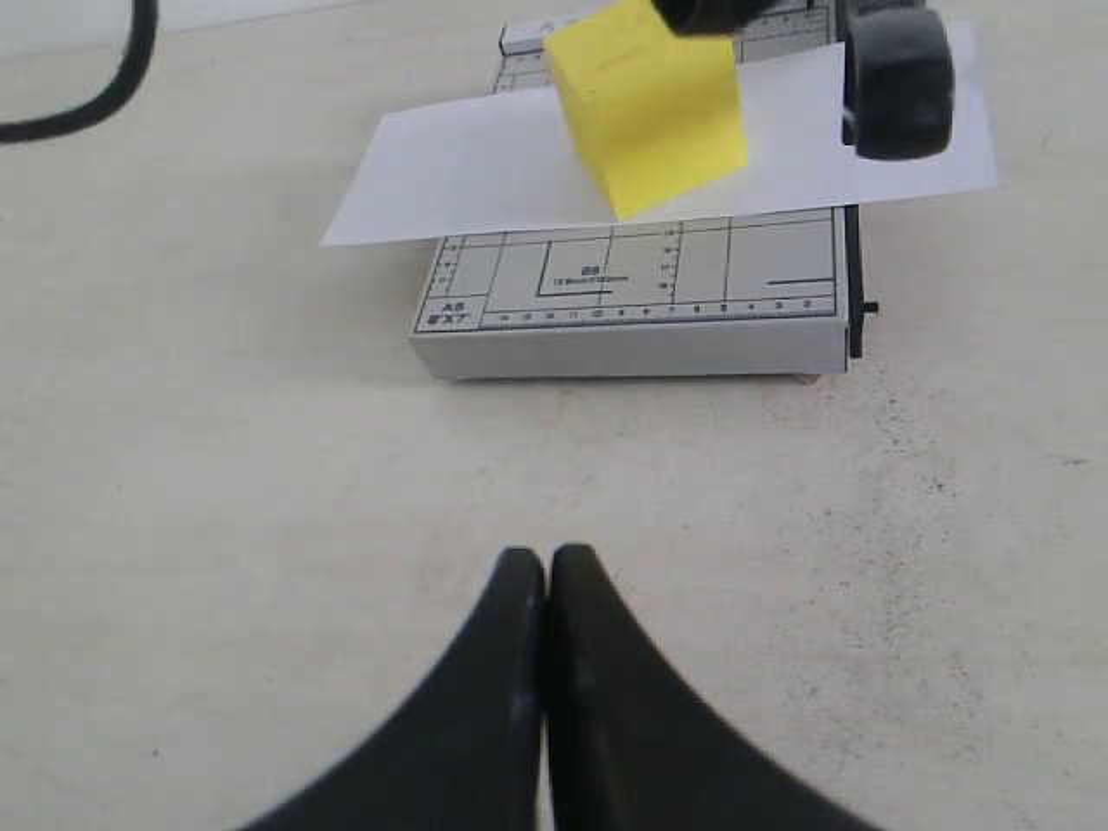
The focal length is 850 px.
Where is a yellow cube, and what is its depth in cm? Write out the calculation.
Location: (650, 104)
Edges: (572, 133), (735, 60)
Size in the image = sqrt((735 - 572)^2 + (133 - 60)^2) = 179 px
Real size: about 7.4 cm
Depth = focal length * real size / size in the image = 850 * 7.4 / 179 = 35.1 cm
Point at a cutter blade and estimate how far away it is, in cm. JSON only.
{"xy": [901, 78], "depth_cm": 17.0}
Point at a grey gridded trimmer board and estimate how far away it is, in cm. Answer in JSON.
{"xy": [641, 319], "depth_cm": 33.5}
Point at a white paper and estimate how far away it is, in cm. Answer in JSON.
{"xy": [470, 173], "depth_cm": 42.3}
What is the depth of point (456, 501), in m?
0.354
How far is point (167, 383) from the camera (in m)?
0.448
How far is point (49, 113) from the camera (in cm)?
68.5
